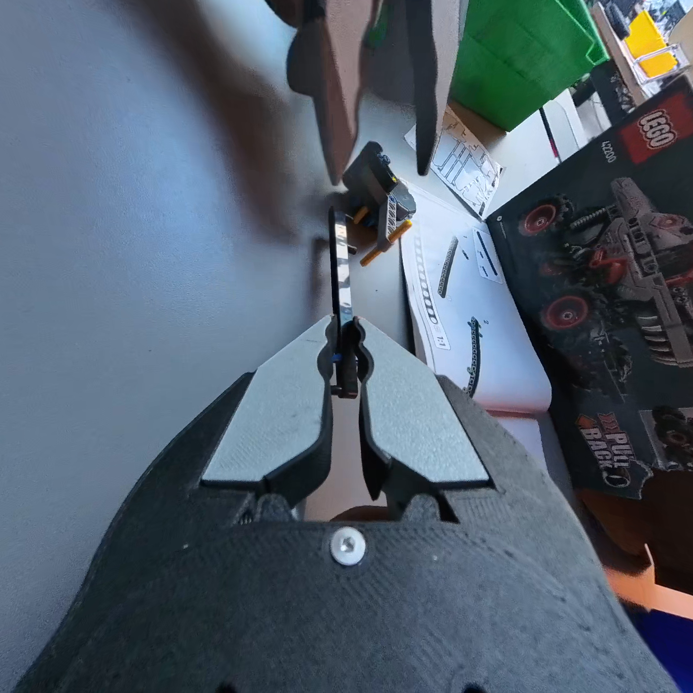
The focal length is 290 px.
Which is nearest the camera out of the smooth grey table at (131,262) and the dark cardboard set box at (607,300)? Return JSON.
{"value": "smooth grey table"}
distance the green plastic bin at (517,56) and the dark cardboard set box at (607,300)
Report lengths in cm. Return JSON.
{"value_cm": 26.9}
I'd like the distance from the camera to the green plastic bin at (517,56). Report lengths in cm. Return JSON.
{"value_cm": 29.3}
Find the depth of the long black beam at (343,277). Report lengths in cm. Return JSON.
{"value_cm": 16.0}
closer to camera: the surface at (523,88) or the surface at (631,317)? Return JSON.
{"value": "surface at (631,317)"}
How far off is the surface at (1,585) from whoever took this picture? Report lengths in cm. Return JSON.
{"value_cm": 9.1}
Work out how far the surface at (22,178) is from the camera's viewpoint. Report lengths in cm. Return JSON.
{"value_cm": 12.3}
